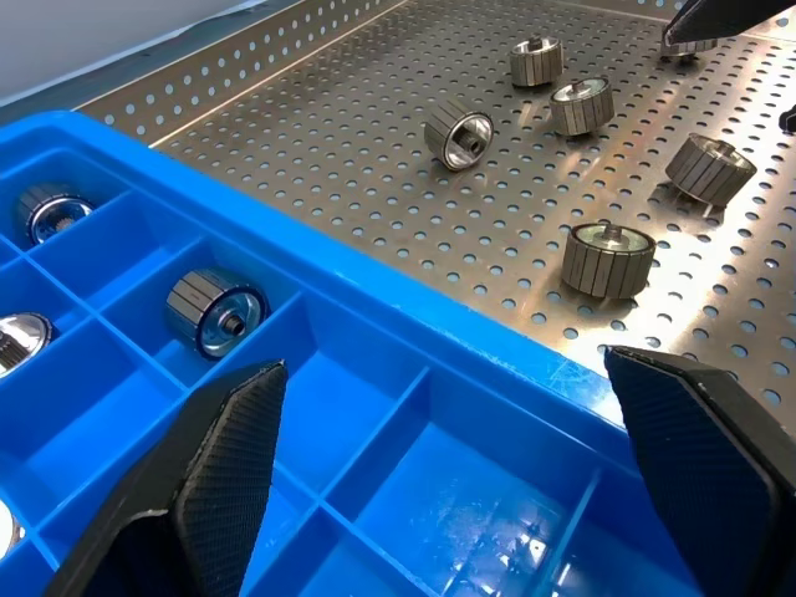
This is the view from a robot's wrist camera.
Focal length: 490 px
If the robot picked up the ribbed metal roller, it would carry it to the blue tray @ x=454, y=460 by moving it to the left in the frame.
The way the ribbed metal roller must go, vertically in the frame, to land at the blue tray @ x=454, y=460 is down.
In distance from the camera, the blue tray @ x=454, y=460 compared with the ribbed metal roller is closer.
